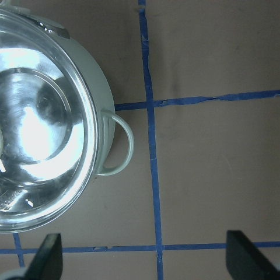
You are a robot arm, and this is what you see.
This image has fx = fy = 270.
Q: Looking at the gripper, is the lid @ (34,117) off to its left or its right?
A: left
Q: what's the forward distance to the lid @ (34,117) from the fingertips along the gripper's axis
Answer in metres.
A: approx. 0.197 metres
